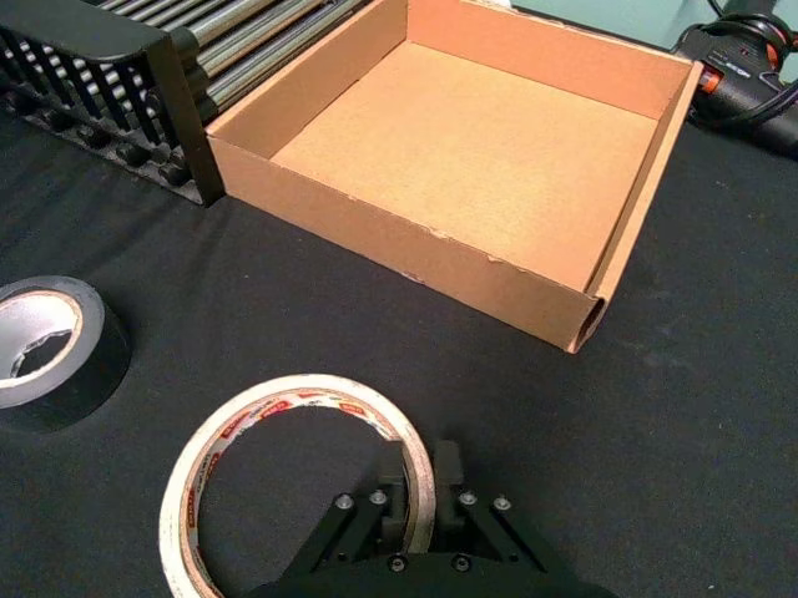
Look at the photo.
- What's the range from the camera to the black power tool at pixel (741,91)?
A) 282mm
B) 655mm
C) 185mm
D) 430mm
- A) 282mm
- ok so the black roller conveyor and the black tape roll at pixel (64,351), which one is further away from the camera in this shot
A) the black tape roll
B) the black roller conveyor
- B) the black roller conveyor
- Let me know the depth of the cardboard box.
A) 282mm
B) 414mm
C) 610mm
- A) 282mm
